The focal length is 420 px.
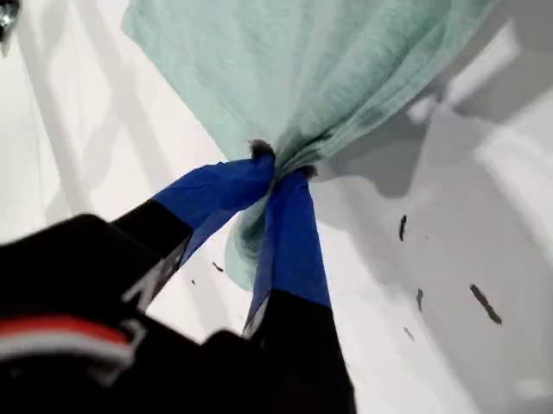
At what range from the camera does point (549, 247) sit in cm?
18.3

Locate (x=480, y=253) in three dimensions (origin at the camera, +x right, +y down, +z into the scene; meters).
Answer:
(0.099, 0.022, 0.204)

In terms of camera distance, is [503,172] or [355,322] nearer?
[503,172]

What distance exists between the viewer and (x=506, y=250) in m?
0.195

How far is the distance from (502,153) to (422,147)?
0.121 feet

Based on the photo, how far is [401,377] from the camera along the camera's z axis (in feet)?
0.804

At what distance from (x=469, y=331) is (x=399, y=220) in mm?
65

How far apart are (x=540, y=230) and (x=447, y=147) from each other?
0.054 metres

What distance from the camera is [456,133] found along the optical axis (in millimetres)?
202

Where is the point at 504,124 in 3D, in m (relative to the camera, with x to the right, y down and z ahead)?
(0.101, -0.036, 0.188)

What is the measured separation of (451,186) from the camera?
0.682 feet

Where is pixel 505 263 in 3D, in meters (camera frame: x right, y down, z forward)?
(0.107, 0.026, 0.197)

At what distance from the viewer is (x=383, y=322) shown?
247 mm

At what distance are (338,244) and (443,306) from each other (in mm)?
68

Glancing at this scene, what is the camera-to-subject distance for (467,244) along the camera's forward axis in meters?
0.207

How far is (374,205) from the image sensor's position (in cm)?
23.8

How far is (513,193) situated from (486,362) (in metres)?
0.086

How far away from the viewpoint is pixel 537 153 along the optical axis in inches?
7.10
